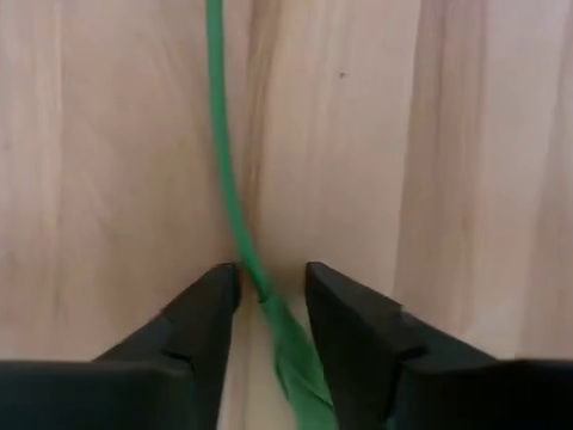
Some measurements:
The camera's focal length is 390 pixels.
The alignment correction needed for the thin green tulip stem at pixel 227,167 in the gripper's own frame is 1.1 centimeters left and 3.5 centimeters up.
